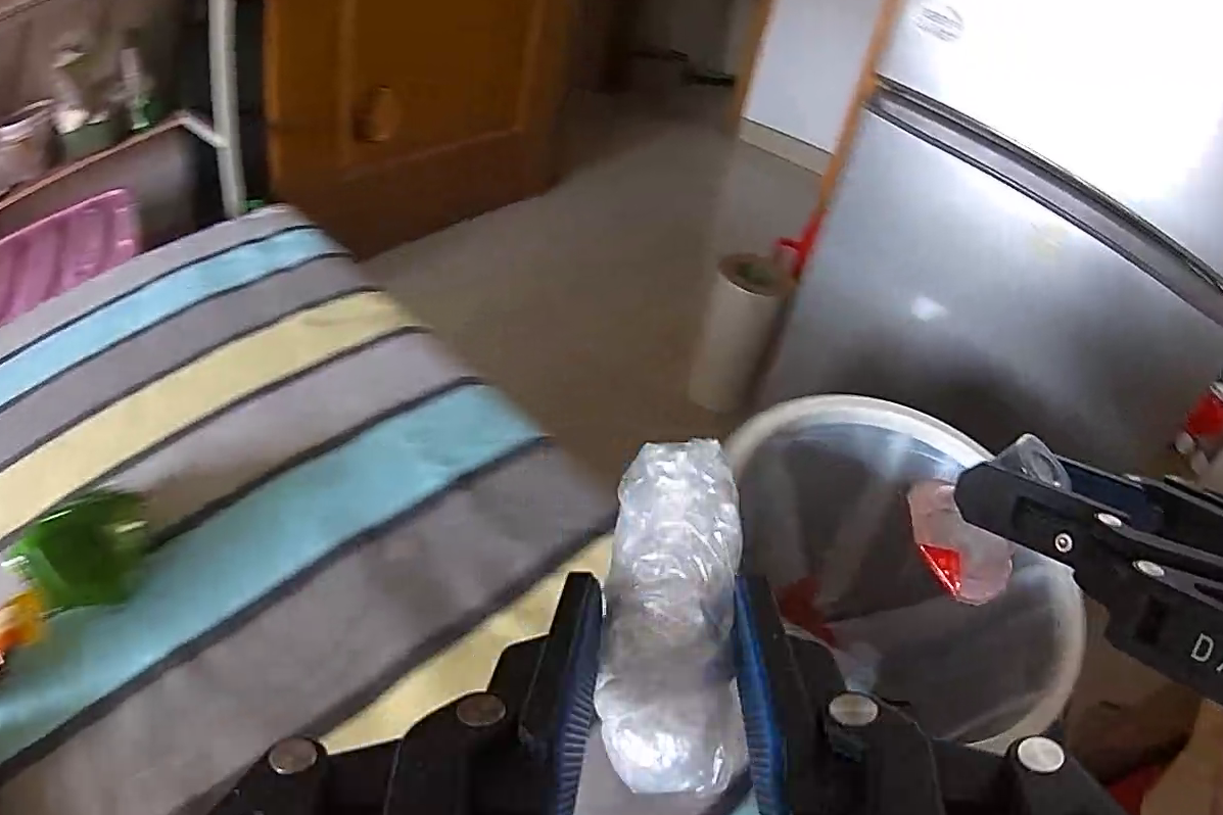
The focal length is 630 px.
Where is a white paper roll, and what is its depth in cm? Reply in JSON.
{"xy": [748, 294], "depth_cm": 91.9}
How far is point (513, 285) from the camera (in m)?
1.25
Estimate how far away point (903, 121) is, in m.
0.55
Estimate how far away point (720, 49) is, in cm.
312.4
